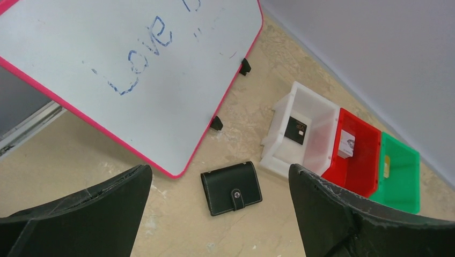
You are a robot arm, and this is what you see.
<question>To bring the red bin at [351, 172] to the black card holder at [229, 182], is the motion to the right or to the left in the image?
1: right
2: left</question>
<answer>2</answer>
<question>Would you say the black card holder at [229, 182] is wider than 19cm?
1: No
2: Yes</question>
<answer>1</answer>
